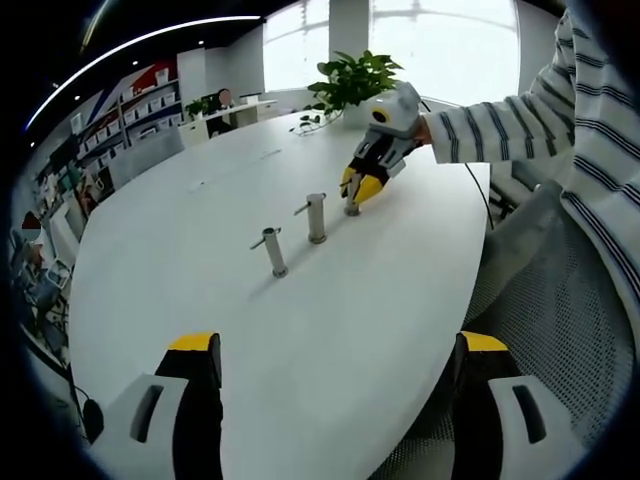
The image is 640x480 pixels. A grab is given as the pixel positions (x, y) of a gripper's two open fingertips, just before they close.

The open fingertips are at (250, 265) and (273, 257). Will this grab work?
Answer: No

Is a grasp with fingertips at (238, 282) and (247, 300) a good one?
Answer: No

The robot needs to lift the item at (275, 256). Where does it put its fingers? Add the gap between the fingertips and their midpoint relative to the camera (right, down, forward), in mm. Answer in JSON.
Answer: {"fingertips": [[261, 251], [286, 256]], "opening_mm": 32, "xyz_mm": [-65, 11, 222]}

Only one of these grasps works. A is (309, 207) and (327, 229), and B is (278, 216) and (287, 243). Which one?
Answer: A

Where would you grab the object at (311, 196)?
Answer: [[284, 225], [339, 211]]

